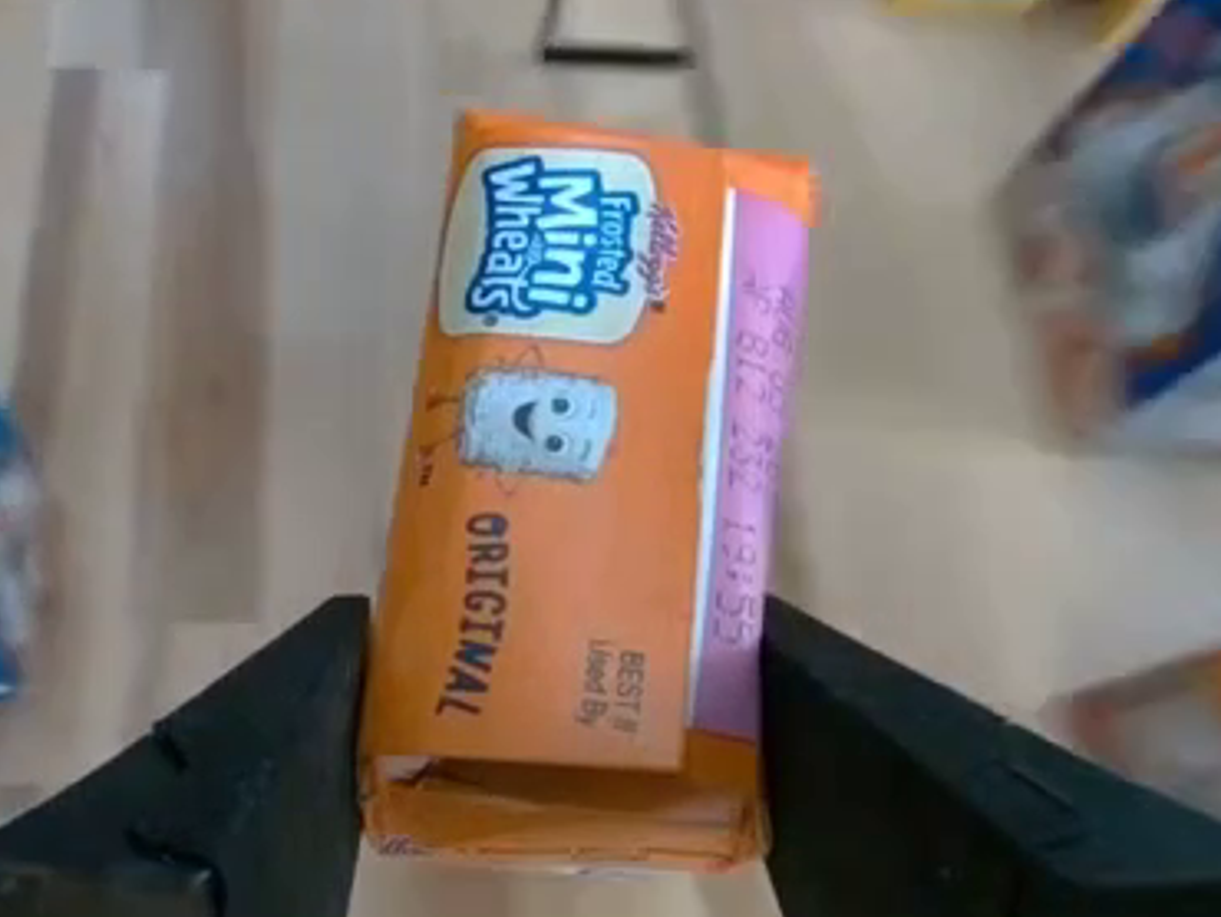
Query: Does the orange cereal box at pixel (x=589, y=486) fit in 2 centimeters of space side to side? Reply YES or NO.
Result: NO.
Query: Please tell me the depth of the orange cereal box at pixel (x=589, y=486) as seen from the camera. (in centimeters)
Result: 9.6 centimeters.
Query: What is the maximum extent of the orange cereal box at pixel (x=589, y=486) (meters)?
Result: 0.072 meters.
